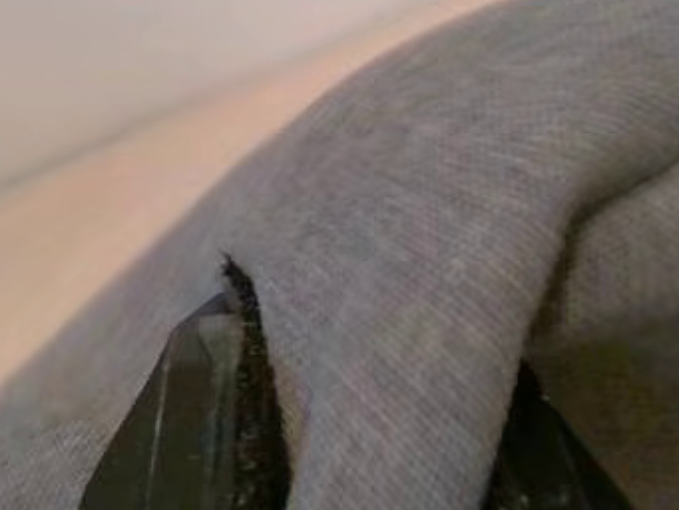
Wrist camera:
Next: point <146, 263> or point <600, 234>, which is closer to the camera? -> point <600, 234>
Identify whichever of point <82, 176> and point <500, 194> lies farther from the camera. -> point <82, 176>
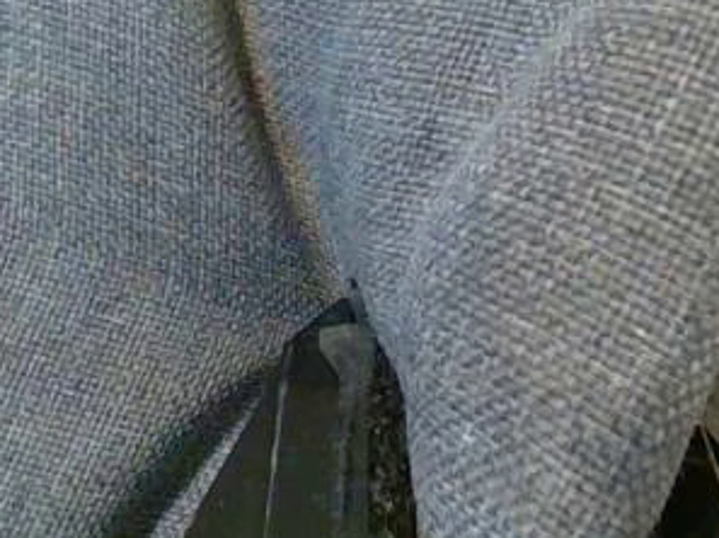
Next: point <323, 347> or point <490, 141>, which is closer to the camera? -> point <490, 141>
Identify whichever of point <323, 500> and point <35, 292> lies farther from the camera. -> point <35, 292>
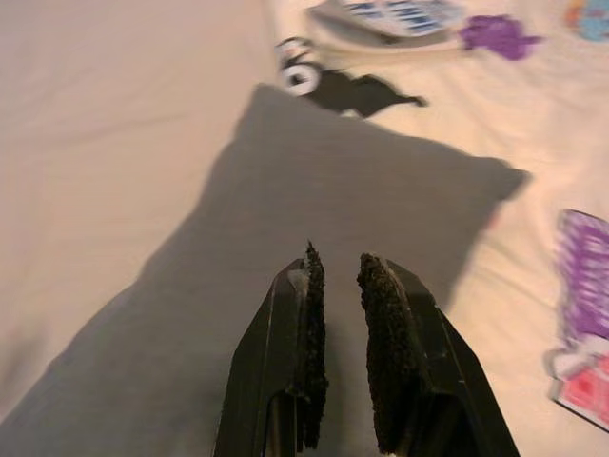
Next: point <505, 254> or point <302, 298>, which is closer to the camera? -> point <302, 298>
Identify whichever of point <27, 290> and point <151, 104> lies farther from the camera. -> point <151, 104>
